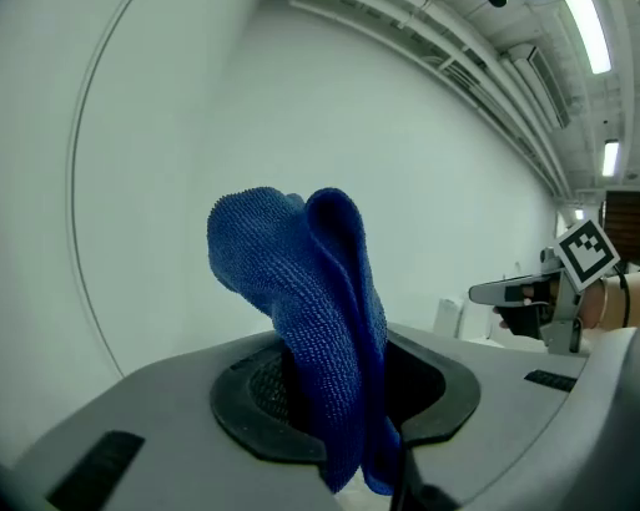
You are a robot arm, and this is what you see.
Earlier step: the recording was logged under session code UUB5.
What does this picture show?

A gripper's camera looks out over its jaws holding a folded blue cloth in front of a white wall, with a person's hand holding another device bearing a black-and-white square marker at the right.

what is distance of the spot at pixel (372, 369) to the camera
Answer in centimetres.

about 7.7 cm

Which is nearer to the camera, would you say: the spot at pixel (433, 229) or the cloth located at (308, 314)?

the cloth located at (308, 314)

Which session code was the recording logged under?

The recording was logged under session code UUB5.

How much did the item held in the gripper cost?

Can't tell from the photo.

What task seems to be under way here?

Someone seems to be handling a blue cloth with hand-held grippers, perhaps to fold or move it.

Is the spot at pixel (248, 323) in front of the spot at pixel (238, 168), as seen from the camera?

no

